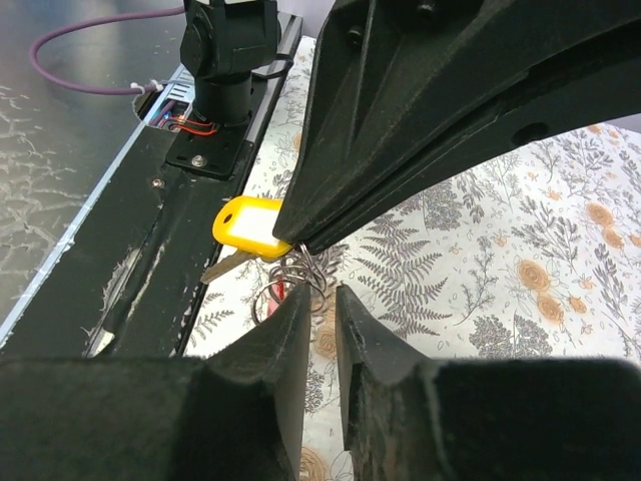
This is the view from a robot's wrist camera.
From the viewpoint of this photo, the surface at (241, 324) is 13.3 in away.
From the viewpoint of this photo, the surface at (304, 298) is 5.0 in away.
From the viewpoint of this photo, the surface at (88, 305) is 12.4 in away.
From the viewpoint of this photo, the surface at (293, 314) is 4.3 in away.
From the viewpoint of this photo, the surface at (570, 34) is 3.2 in away.
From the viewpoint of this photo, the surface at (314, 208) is 4.8 in away.
